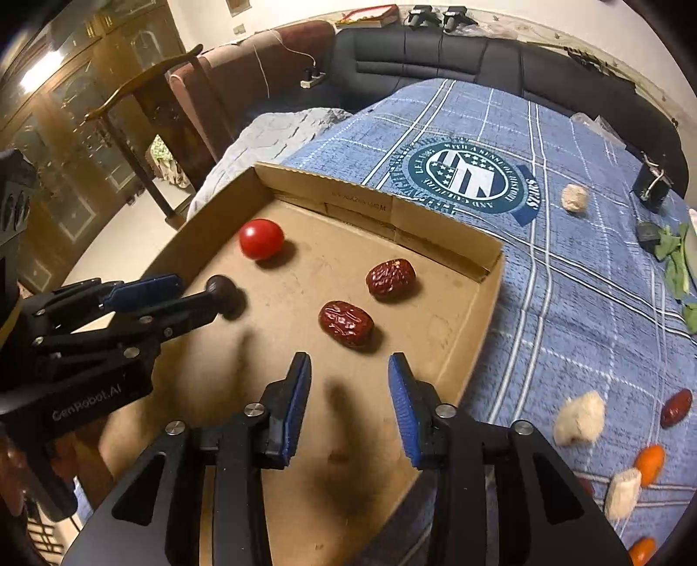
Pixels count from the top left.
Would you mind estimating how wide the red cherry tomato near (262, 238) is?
1.2 in
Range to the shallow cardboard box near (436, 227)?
5.8 in
